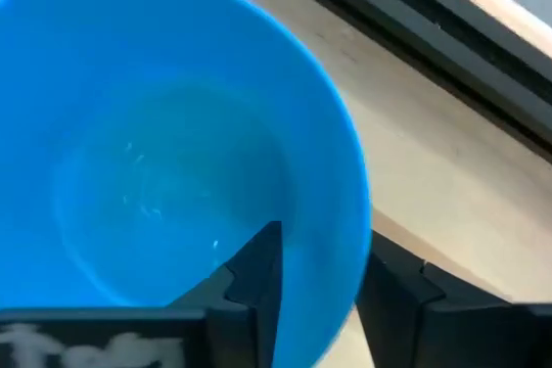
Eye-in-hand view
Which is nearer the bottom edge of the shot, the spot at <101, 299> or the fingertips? the spot at <101, 299>
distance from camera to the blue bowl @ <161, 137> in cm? 12.0 centimeters
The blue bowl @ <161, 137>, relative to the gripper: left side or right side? left
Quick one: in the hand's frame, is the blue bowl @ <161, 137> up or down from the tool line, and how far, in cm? up: 2.8 centimeters
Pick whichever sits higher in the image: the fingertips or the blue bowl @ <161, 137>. the blue bowl @ <161, 137>
